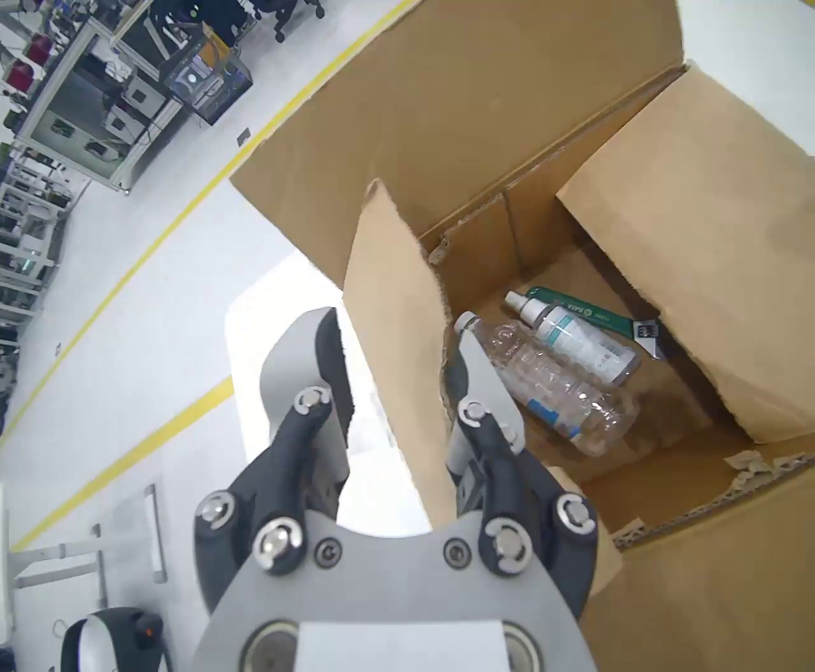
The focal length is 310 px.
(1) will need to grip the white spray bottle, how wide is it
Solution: ~3.9 cm
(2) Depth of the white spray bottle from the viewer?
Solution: ~26.7 cm
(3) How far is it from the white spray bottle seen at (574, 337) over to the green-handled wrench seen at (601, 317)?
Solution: ~5.8 cm
